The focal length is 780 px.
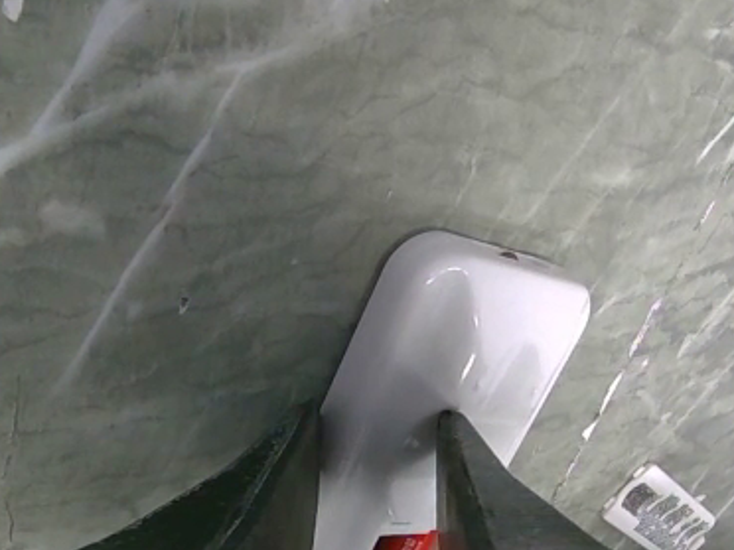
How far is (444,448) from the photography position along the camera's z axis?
0.402 ft

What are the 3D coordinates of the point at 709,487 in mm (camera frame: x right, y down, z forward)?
(126, 78, 271)

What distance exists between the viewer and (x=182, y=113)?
0.378 ft

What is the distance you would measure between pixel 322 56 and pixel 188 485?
85mm

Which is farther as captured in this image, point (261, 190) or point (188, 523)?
point (261, 190)

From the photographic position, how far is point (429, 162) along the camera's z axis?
14.0cm

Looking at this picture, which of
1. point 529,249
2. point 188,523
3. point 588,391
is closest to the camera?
point 188,523

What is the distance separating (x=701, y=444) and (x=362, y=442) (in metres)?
0.16

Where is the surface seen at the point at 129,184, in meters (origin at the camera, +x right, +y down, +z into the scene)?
(-0.035, -0.013, 0.117)

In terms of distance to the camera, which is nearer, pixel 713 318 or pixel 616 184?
pixel 616 184

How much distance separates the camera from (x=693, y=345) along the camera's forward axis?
0.22 metres

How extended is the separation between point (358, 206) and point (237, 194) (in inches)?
0.89

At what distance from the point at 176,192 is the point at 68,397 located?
0.04m

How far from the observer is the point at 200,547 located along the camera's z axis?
8.0 cm

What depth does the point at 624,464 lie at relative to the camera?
23.0cm

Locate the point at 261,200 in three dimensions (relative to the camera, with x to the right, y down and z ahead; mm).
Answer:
(-17, -12, 128)

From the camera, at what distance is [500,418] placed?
0.15 meters

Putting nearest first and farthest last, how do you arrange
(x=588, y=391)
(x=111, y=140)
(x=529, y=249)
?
(x=111, y=140)
(x=529, y=249)
(x=588, y=391)

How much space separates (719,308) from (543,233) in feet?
0.26

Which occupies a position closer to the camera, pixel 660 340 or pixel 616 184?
pixel 616 184

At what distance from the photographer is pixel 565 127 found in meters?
0.15

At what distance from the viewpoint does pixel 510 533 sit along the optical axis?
0.275 ft

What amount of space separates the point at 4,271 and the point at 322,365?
60 mm
